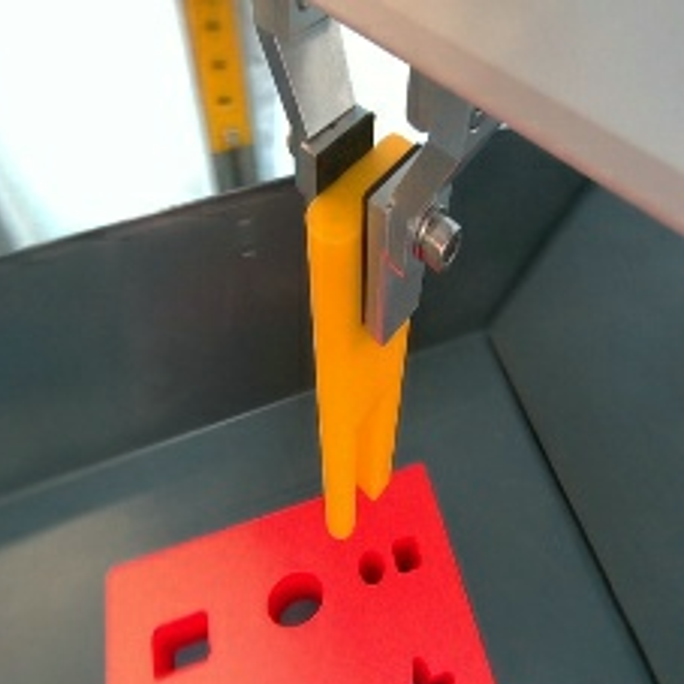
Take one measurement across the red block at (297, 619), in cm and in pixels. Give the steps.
True size ~ 23.5 cm
Edge pixels: (106, 619), (471, 619)
Size in pixels = 471 - 106 = 365 px
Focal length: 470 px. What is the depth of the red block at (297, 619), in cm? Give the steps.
Distance = focal length * true size / size in pixels = 470 * 23.5 / 365 = 30.3 cm
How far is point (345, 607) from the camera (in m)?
0.305
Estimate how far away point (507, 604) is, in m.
0.354
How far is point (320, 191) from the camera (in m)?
0.131
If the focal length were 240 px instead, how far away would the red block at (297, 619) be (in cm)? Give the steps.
Distance = focal length * true size / size in pixels = 240 * 23.5 / 365 = 15.5 cm
